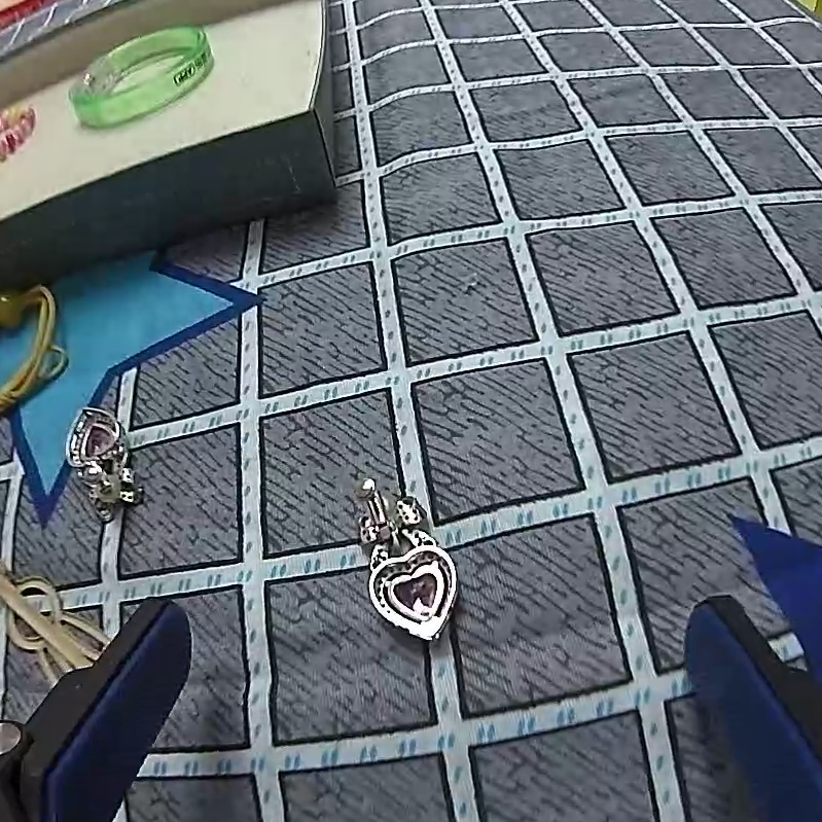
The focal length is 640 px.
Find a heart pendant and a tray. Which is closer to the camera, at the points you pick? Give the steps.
Heart pendant: pixel (417, 585), depth ~ 12.8 cm
Tray: pixel (205, 158), depth ~ 16.9 cm
Comparison: 12.8 < 16.9
Closer to the camera: heart pendant
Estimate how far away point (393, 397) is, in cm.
15.4
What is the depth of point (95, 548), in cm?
14.2
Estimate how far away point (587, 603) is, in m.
0.125
